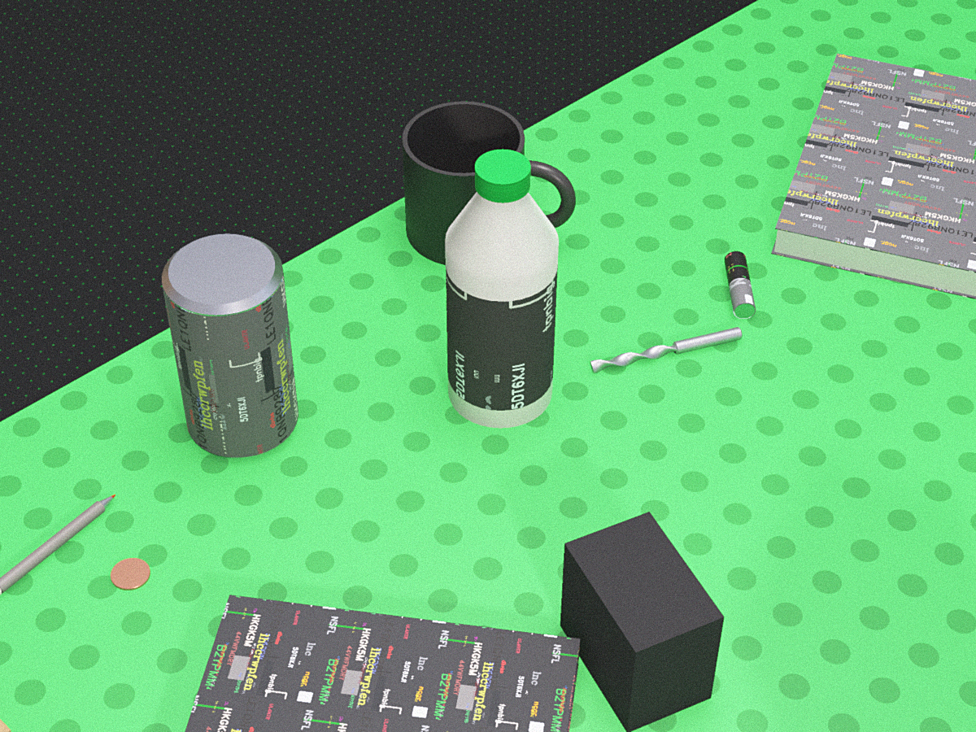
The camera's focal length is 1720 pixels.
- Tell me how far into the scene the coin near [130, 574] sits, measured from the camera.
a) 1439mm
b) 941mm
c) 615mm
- b
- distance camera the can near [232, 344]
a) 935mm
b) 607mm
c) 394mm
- a
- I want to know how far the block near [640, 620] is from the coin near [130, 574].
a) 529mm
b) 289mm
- b
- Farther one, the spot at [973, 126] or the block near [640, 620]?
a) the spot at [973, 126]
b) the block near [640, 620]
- a
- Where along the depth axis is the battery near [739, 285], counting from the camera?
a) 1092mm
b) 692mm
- a
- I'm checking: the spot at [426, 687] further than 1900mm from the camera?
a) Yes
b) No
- b
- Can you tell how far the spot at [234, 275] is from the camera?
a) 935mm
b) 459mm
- a
